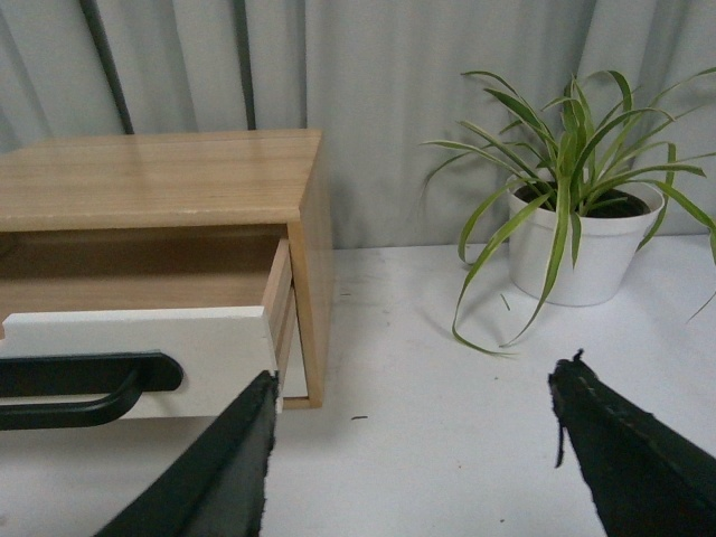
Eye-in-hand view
Query: Distance from point <562, 283> to point <333, 461>?
Options: 0.769 meters | 0.352 meters
Result: 0.352 meters
Query: Camera distance of point <562, 283>?
Options: 2.074 meters | 1.065 meters | 0.281 meters | 0.547 meters
Result: 0.547 meters
Query: Point <266, 377> or point <631, 367>, which one's closer?
Options: point <631, 367> | point <266, 377>
Result: point <266, 377>
Query: I want the one farther from the camera, point <300, 92> or point <496, 470>.
Options: point <496, 470> | point <300, 92>
Result: point <300, 92>
Query: depth from camera for point <307, 388>
Options: 0.418 meters | 1.056 meters | 0.263 meters | 0.665 meters
Result: 0.418 meters
Query: What's the length of the vector from point <307, 388> to point <631, 367>?
Options: 0.343 meters | 0.180 meters
Result: 0.343 meters
Query: Point <496, 470> from point <266, 377>, distance?
Options: 0.338 meters | 0.586 meters | 1.771 meters | 1.019 meters
Result: 0.338 meters
